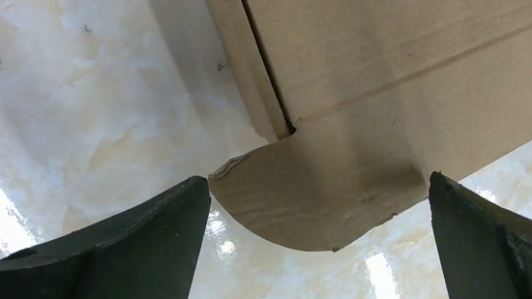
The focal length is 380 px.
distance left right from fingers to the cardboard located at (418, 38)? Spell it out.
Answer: Right by four centimetres
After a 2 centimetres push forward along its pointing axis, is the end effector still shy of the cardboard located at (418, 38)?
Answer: Yes
